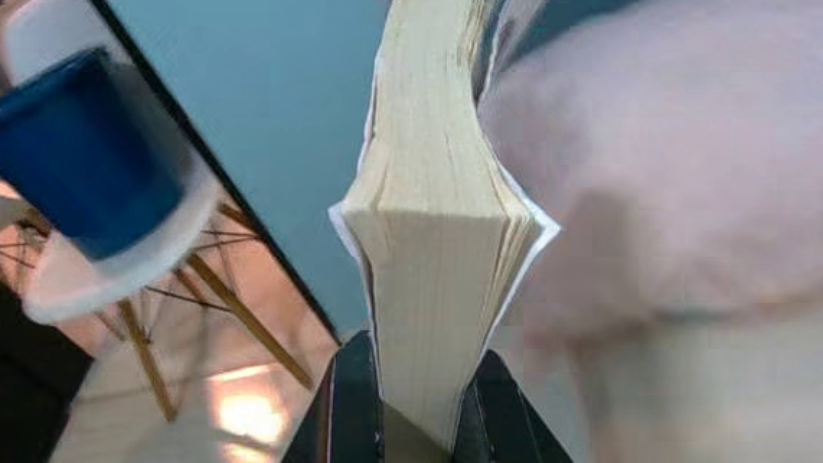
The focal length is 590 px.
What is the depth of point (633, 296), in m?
0.40
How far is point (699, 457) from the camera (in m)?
0.38
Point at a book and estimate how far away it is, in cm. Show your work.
Location: (443, 232)
Edge pixels: (360, 164), (542, 213)
Size in pixels = sqrt((542 - 360)^2 + (213 - 164)^2) = 188 px
Actual size ≈ 2.4 cm
Distance from the camera = focal length * actual size / size in pixels = 590 * 2.4 / 188 = 7.5 cm
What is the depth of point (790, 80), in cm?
37.7
